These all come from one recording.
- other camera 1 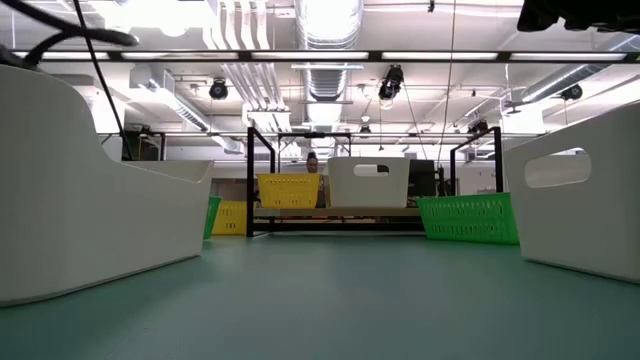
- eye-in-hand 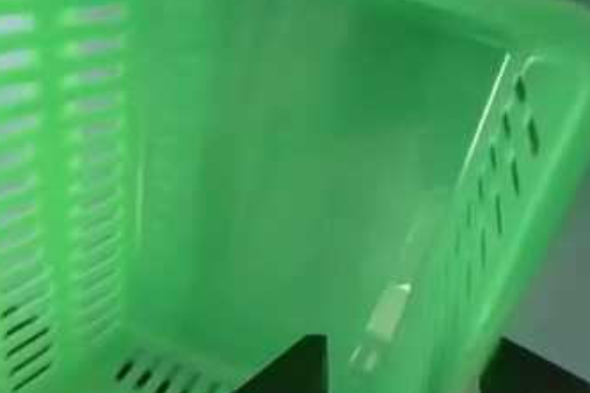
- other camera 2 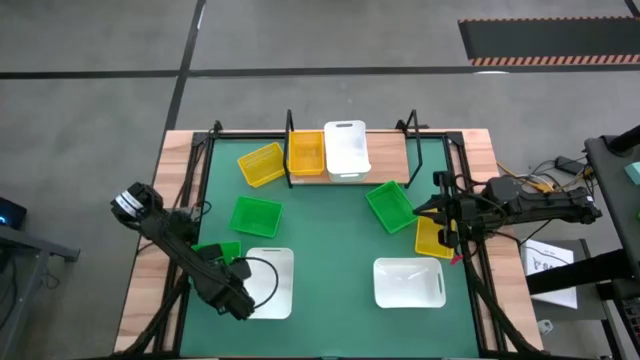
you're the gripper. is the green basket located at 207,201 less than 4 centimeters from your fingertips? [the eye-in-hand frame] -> nope
